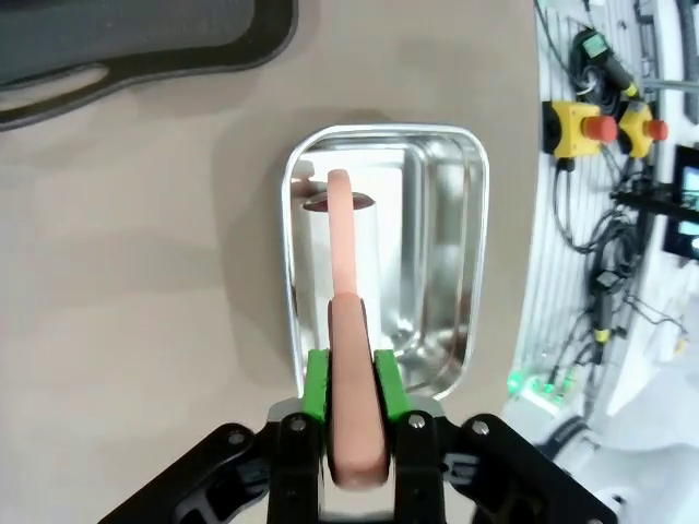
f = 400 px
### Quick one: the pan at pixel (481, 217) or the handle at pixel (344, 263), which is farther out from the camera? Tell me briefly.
The pan.

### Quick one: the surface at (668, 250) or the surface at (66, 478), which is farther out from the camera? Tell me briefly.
The surface at (668, 250).

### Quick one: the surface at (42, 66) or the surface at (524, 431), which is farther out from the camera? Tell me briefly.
The surface at (524, 431).

